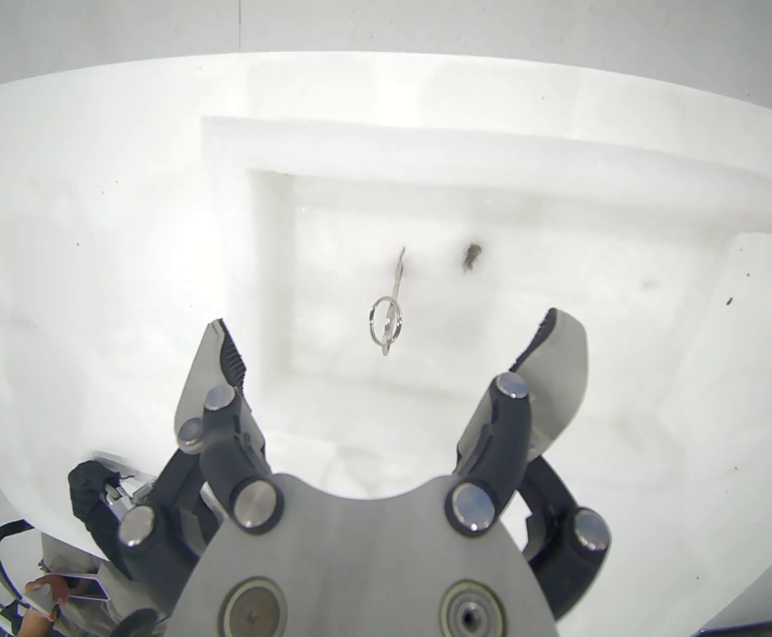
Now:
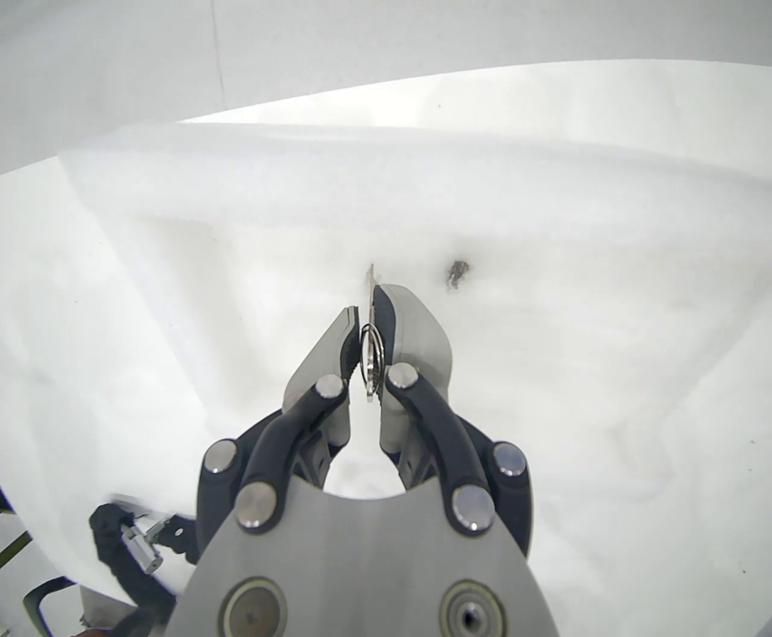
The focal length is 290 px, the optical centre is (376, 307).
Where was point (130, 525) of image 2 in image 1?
[115, 485]
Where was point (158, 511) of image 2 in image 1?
[146, 473]
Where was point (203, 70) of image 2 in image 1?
[221, 0]
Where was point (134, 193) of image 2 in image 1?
[165, 130]
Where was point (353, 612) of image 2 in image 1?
on the gripper
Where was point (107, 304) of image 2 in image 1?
[115, 252]
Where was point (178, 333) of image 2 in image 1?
[197, 296]
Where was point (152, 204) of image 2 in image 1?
[187, 146]
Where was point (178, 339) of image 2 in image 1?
[196, 302]
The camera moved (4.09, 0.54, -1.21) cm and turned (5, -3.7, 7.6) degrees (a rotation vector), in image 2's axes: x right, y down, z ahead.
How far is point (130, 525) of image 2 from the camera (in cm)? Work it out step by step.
Match in image 1: (115, 485)
Lens distortion: too large to triangulate
Depth ≈ 27.9 cm
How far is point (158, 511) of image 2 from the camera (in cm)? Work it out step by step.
Match in image 1: (146, 473)
Lens distortion: too large to triangulate
Depth ≈ 29.2 cm
